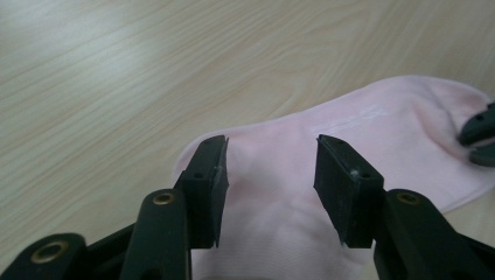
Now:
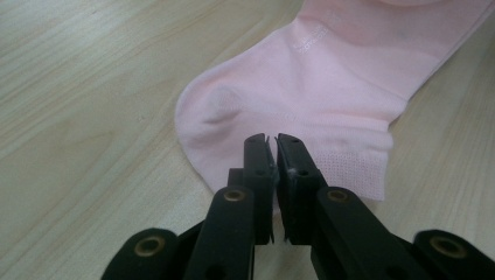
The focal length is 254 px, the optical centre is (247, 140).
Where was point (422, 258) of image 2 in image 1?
on the gripper
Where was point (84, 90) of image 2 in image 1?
[120, 167]
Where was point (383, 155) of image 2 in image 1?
hidden
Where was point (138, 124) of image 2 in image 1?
hidden
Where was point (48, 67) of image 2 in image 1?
[87, 142]
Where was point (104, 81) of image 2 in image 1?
[140, 158]
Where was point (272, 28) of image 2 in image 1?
[302, 105]
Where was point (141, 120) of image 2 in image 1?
hidden
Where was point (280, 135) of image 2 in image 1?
moved
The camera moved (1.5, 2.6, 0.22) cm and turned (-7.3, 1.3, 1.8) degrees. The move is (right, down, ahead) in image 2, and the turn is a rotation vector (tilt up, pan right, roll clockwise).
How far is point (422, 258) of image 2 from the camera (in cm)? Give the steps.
Match in image 1: it moves with the camera, so can't triangulate
Estimated depth ≈ 5.4 cm
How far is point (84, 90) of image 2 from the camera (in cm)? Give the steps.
Match in image 1: (120, 167)
Lens distortion: small
Corrected for the turn = (120, 167) rotated by (7.3, -1.3, -1.8) degrees = (114, 139)
Shift in y = 139 − 90 = 49 px
Pixels from centre = 139 − 140 = -1 px
Depth = (focal length × move down − pixels from centre × move ahead) / shift = (254 × 2.6 − (-1) × 0.22) / 49 = (660.4 − (-0.22)) / 49 = 660.62 / 49 = 13.5 cm
